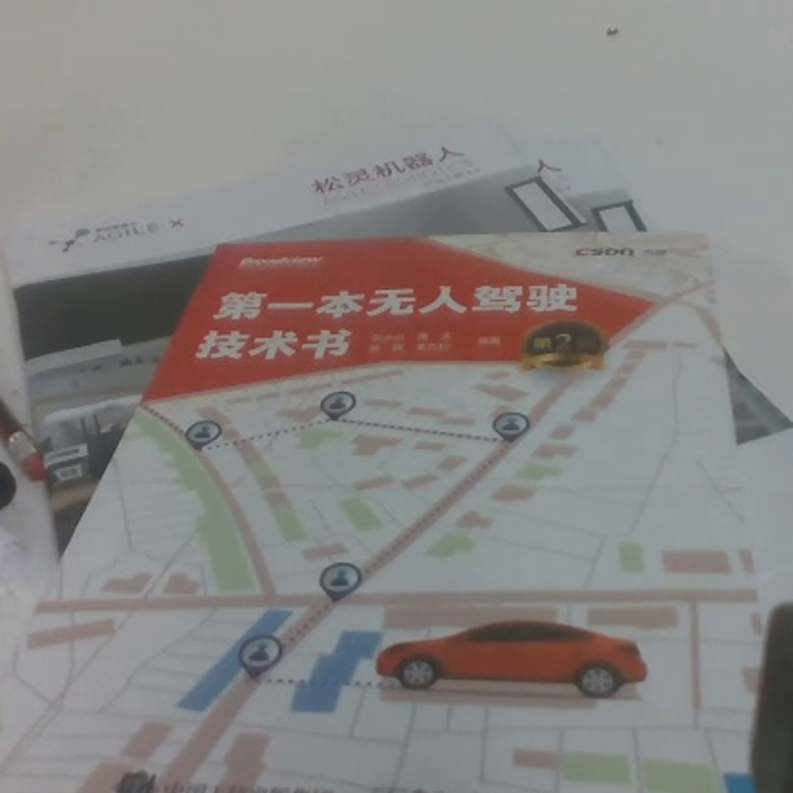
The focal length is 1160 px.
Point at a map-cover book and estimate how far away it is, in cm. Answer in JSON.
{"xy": [392, 638], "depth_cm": 28.1}
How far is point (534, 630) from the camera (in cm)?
27.7
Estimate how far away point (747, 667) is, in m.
0.265
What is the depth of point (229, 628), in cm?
29.1
